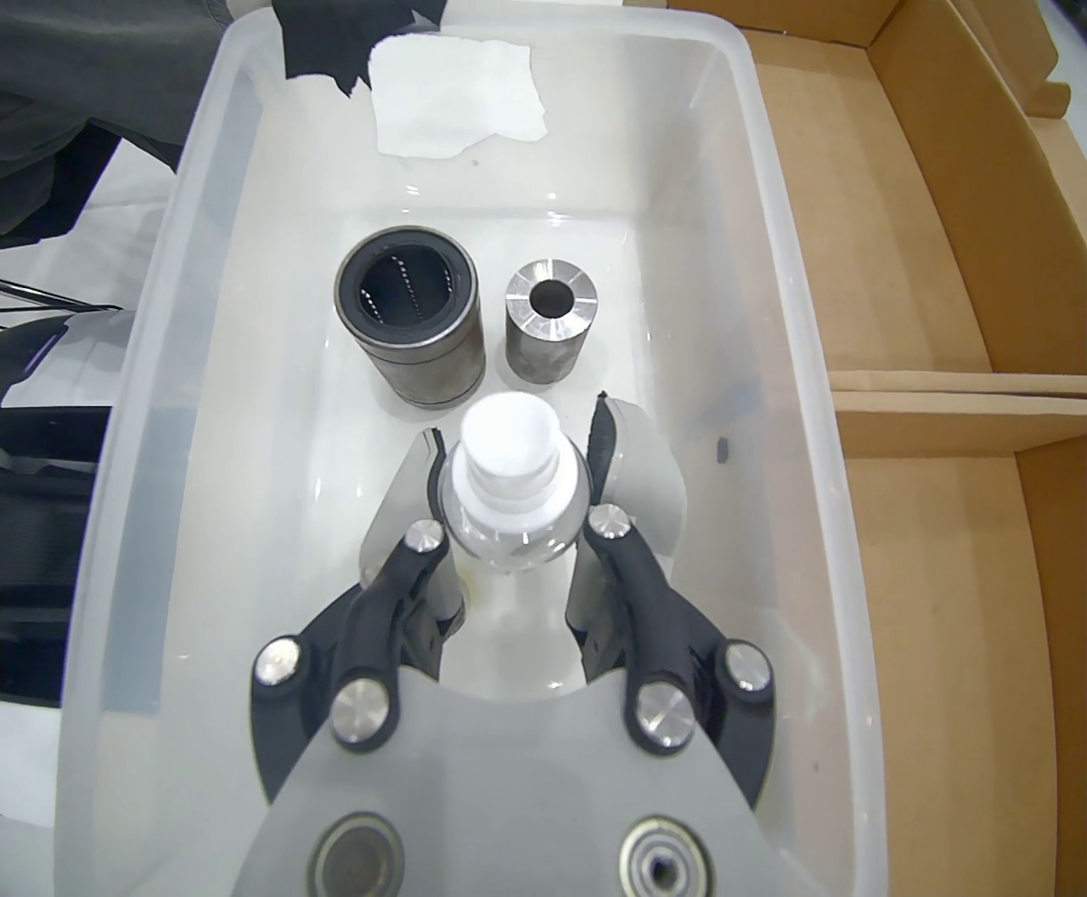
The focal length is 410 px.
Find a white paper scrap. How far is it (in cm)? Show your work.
Location: (460, 93)
Endpoints: (371, 103), (533, 83)
Size in the image = √((533 - 371)² + (103 - 83)²) = 163 px
True size ≈ 7.1 cm
Distance = focal length · true size / size in the image = 410 · 7.1 / 163 = 17.9 cm
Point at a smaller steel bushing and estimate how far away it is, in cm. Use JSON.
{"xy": [552, 317], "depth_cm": 17.9}
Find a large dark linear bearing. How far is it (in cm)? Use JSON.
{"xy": [412, 328], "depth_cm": 14.1}
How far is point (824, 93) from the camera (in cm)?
27.1
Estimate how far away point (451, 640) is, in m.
0.182
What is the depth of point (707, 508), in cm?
16.2
